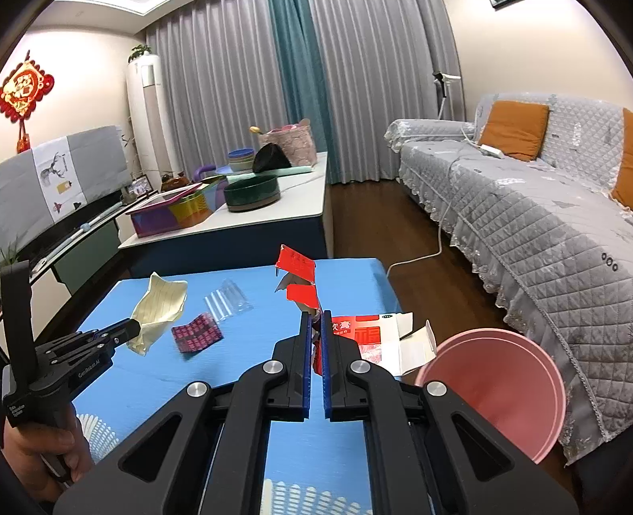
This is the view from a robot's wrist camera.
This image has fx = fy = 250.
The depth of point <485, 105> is one hundred twenty-one centimetres.
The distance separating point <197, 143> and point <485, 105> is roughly two hundred fifty-seven centimetres.
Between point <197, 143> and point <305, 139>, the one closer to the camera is point <305, 139>.
